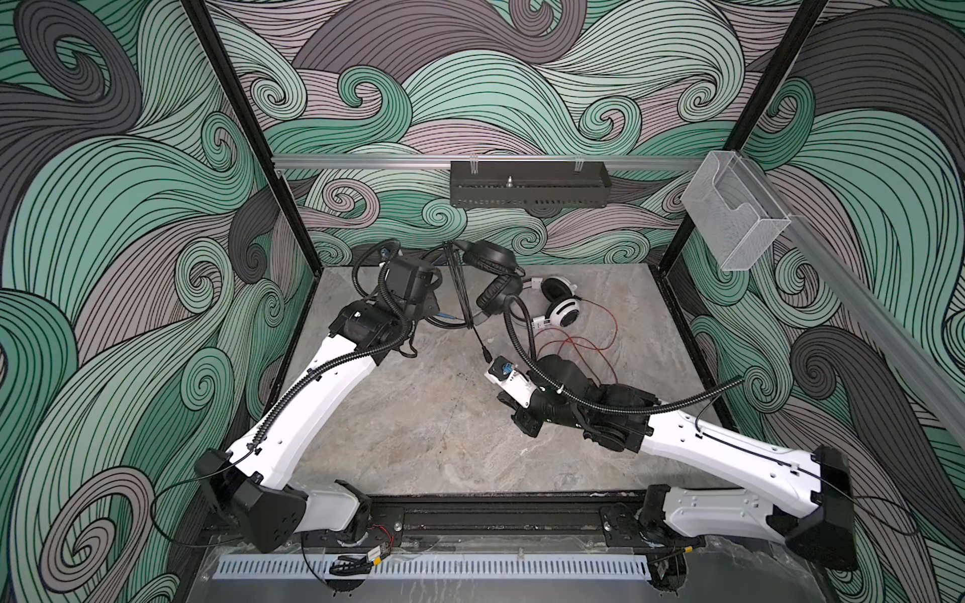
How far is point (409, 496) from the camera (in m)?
0.814
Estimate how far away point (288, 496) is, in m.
0.415
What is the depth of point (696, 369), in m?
1.005
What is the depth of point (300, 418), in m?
0.422
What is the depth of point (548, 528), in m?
0.756
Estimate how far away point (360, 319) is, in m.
0.490
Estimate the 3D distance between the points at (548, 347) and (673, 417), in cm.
56.2
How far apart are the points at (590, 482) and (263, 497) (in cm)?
67.8
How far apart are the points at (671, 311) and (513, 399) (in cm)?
79.0
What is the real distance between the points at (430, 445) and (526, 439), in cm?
22.9
